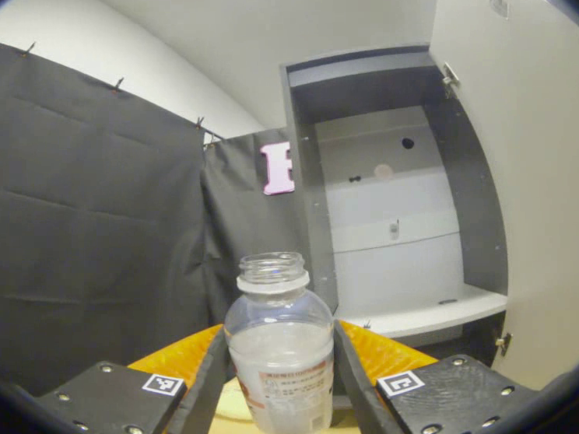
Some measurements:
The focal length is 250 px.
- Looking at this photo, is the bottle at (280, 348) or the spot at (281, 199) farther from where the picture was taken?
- The spot at (281, 199)
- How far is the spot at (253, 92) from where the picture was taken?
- 2152 mm
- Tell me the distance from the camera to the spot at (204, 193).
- 1146 mm
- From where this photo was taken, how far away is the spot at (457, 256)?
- 525 mm
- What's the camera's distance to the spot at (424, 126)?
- 578 mm
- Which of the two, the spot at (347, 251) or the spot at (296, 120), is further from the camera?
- The spot at (347, 251)
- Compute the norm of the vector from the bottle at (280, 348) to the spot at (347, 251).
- 546 mm
